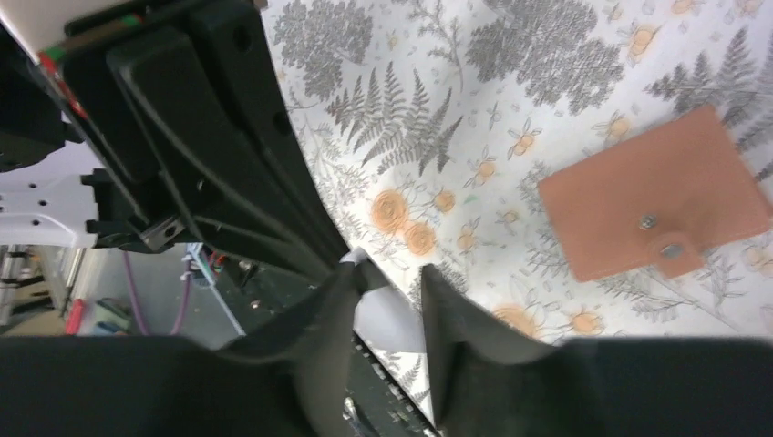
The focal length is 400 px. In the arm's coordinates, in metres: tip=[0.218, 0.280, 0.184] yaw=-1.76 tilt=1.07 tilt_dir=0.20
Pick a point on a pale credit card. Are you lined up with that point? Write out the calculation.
Pale credit card: at (390, 319)
Spot straight below the gripper: (528, 259)
Gap right in the image ~ -0.015 m
Gap up in the image ~ -0.022 m
Image right, in the arm's axes = (cos(yaw), sin(yaw)) = (cos(-1.76), sin(-1.76)) = (-0.188, -0.982)
Image up, in the arm's axes = (-sin(yaw), cos(yaw)) = (0.982, -0.188)
Move = gap right * image right + gap up * image up = -0.015 * (-0.188, -0.982) + (-0.022) * (0.982, -0.188) = (-0.019, 0.019) m
Target = tip + move = (0.218, 0.280) + (-0.019, 0.019) = (0.199, 0.299) m
Length of the move = sqrt((-0.019)**2 + 0.019**2) = 0.027 m
Lined up (within 0.02 m)? 0.027 >= 0.02, so no
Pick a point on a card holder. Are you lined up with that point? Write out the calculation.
Card holder: at (656, 205)
Spot straight below the gripper: (528, 259)
Gap right in the image ~ 0.082 m
Gap up in the image ~ 0.033 m
Image right, in the arm's axes = (cos(yaw), sin(yaw)) = (cos(-1.76), sin(-1.76)) = (-0.188, -0.982)
Image up, in the arm's axes = (-sin(yaw), cos(yaw)) = (0.982, -0.188)
Move = gap right * image right + gap up * image up = 0.082 * (-0.188, -0.982) + 0.033 * (0.982, -0.188) = (0.017, -0.087) m
Target = tip + move = (0.218, 0.280) + (0.017, -0.087) = (0.235, 0.193) m
Length of the move = sqrt(0.017**2 + (-0.087)**2) = 0.089 m
Lined up (within 0.02 m)? 0.089 >= 0.02, so no
